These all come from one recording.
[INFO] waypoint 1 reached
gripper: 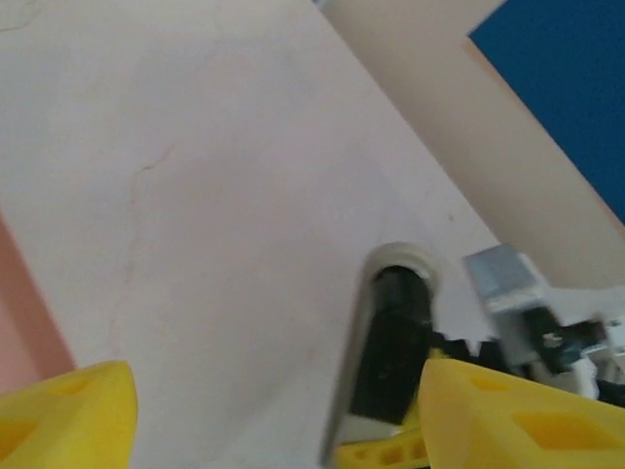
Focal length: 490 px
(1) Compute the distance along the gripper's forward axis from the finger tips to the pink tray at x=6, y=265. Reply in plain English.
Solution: The forward offset of the pink tray at x=6, y=265 from the gripper's fingertips along the gripper's axis is 0.179m.
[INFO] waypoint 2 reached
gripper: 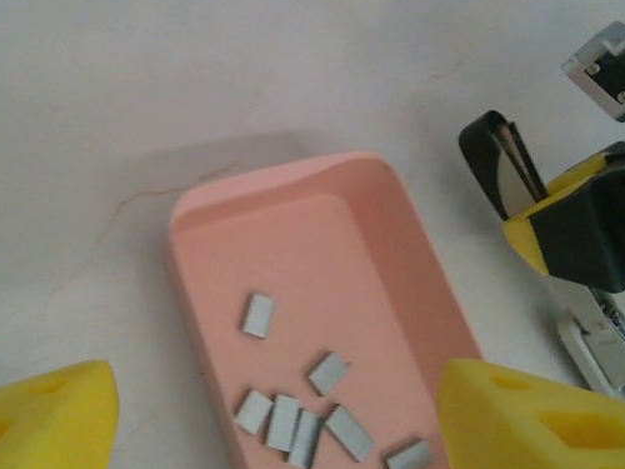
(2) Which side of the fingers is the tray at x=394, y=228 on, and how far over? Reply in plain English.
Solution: Relative to the jaws, the side-to-side position of the tray at x=394, y=228 is 0.066m right.
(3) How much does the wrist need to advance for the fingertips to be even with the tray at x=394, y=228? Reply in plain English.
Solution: Projected onto the approach axis, the distance from the fingertips to the tray at x=394, y=228 comes to 0.169m.
